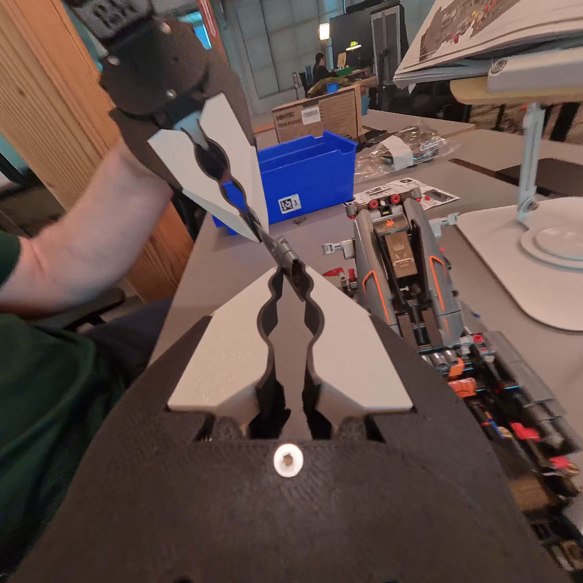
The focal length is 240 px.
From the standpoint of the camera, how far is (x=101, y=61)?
0.540ft

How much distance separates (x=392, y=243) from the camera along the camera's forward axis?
0.173 metres

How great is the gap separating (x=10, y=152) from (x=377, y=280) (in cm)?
147.6

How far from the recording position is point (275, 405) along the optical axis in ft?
0.724

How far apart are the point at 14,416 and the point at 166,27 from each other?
31.9 centimetres

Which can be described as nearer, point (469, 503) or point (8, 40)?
point (469, 503)

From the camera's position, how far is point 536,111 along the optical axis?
0.235m

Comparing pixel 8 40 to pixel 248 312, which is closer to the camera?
pixel 248 312

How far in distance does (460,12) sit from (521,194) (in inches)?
8.36

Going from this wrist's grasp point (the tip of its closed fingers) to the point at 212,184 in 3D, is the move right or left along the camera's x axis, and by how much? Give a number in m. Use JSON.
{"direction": "left", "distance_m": 0.056}

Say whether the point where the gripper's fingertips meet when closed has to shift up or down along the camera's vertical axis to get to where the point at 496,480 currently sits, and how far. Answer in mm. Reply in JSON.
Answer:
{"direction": "down", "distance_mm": 54}

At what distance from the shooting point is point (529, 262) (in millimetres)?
273

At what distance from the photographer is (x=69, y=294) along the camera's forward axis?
339mm

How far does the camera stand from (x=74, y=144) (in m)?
0.501

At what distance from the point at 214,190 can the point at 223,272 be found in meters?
0.249

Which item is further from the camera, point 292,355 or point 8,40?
point 8,40

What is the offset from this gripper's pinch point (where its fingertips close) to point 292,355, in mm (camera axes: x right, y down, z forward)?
(1, 82, 104)

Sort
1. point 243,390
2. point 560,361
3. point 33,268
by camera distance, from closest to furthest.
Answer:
point 243,390, point 560,361, point 33,268

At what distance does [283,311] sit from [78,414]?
0.767ft

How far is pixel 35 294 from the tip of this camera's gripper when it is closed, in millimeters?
372

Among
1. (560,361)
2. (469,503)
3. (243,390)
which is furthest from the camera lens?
(560,361)

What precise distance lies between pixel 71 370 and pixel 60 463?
9.7 cm

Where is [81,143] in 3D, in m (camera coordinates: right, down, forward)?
(-0.430, -0.304, 0.501)

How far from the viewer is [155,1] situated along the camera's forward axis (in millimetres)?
4272

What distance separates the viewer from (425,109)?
2.094m

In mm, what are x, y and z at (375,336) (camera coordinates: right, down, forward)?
(29, 16, 85)

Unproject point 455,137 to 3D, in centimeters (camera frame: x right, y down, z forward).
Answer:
(43.2, -40.6, 64.5)
